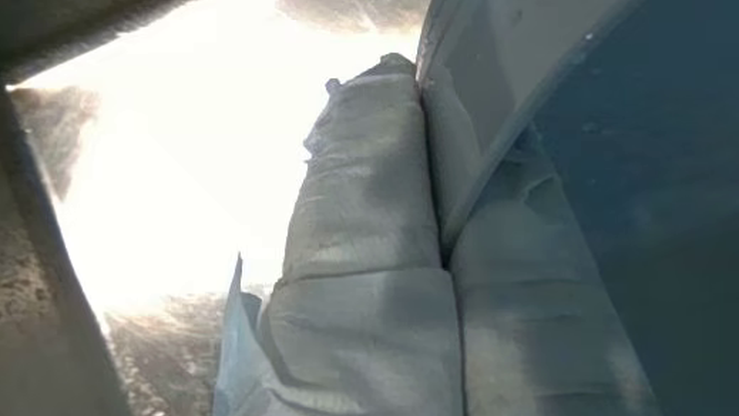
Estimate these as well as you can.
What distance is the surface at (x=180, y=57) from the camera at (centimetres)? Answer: 47.4 centimetres
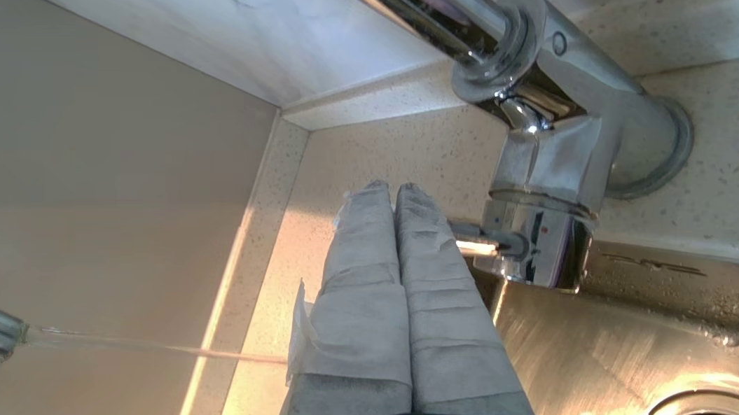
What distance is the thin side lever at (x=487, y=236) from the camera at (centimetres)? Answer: 19.2 centimetres
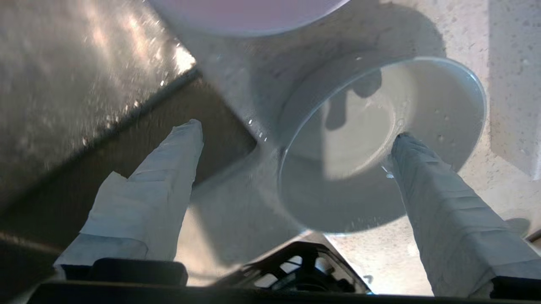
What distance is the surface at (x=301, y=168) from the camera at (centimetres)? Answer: 19.9 centimetres
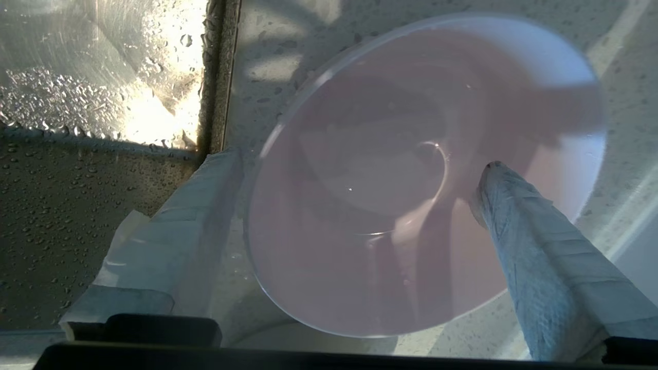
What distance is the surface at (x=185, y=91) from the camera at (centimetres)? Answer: 30.0 centimetres
